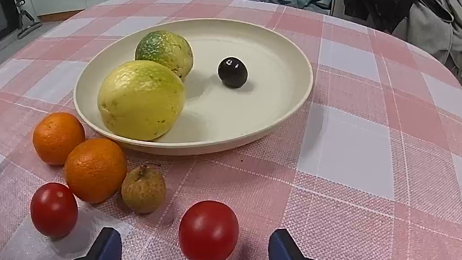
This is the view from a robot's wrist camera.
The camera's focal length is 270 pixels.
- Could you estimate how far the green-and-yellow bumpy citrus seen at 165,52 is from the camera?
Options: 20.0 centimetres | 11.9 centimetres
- 20.0 centimetres
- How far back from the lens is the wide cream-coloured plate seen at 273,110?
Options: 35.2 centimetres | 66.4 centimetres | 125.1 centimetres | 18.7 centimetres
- 18.7 centimetres
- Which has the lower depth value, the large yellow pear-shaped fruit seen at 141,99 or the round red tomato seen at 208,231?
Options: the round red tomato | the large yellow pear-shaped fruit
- the round red tomato
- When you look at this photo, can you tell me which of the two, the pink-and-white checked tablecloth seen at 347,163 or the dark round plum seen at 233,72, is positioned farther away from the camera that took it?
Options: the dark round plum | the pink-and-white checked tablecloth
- the dark round plum
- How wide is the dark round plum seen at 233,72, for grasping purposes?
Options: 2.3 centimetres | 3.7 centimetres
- 2.3 centimetres
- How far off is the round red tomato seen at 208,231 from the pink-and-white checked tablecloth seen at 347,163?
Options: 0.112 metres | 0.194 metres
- 0.112 metres
